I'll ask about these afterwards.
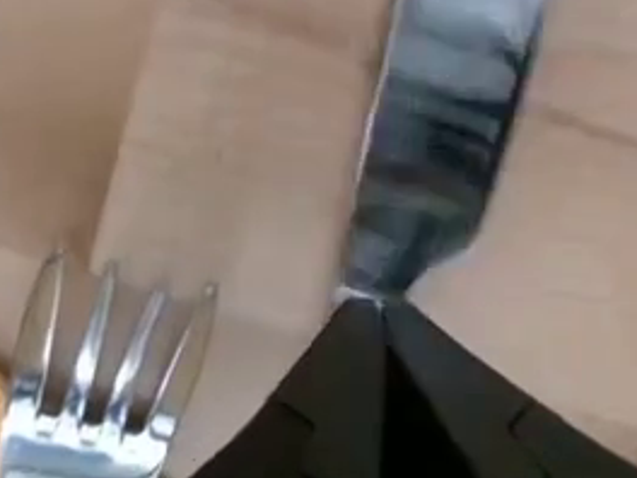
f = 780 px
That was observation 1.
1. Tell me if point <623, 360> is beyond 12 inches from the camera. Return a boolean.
False
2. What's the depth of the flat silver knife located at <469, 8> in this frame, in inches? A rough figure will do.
Roughly 4 inches
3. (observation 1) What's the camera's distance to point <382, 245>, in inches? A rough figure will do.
Roughly 5 inches
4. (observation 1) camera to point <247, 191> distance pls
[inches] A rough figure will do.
Roughly 5 inches
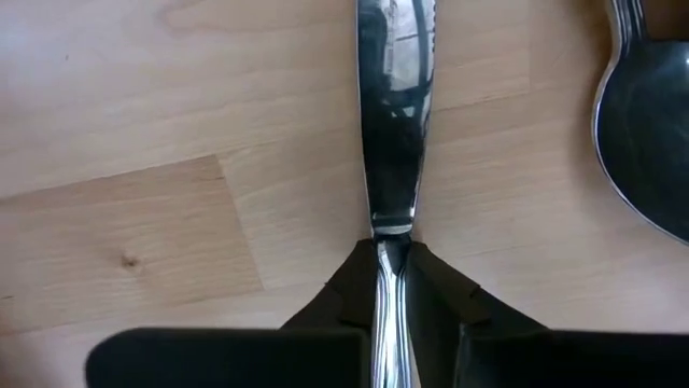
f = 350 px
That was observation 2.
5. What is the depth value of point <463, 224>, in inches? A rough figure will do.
Roughly 4 inches
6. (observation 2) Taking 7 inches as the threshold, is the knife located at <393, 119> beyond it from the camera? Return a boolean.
False
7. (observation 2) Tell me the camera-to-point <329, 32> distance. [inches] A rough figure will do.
Roughly 3 inches
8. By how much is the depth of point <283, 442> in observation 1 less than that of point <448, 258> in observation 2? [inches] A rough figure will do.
2 inches
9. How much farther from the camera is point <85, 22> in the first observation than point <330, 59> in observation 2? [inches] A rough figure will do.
1 inch
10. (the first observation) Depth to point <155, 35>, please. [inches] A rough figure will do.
Roughly 4 inches
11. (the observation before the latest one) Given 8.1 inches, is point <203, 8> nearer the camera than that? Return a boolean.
True
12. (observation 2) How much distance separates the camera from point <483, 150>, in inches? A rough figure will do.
Roughly 4 inches
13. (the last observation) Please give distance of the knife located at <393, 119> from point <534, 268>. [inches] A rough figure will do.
Roughly 3 inches
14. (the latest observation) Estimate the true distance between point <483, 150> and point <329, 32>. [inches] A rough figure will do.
Roughly 2 inches
